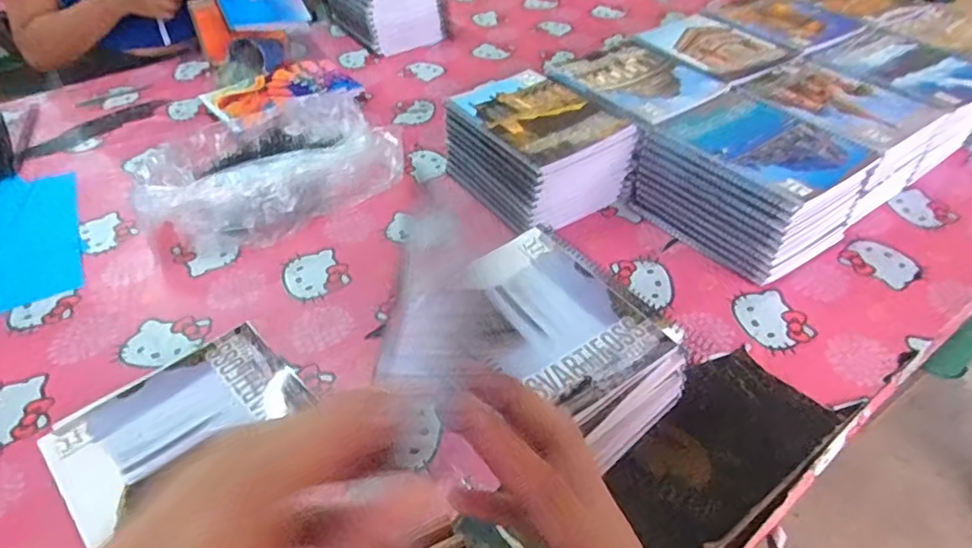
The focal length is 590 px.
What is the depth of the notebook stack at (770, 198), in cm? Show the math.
Edges: (643, 133), (843, 234)
True size ≈ 26.5 cm
Apparent size = √((843 − 643)² + (234 − 133)²) = 224 px
Distance from the camera = focal length × true size ÷ apparent size = 590 × 26.5 ÷ 224 = 69.8 cm
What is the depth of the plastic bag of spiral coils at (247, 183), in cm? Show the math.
Edges: (136, 219), (395, 134)
True size ≈ 37.1 cm
Apparent size = √((395 − 136)² + (219 − 134)²) = 273 px
Distance from the camera = focal length × true size ÷ apparent size = 590 × 37.1 ÷ 273 = 80.2 cm
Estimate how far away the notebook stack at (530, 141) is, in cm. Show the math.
Edges: (446, 141), (638, 141)
True size ≈ 24.8 cm
Apparent size = 638 − 446 = 192 px
Distance from the camera = focal length × true size ÷ apparent size = 590 × 24.8 ÷ 192 = 76.2 cm
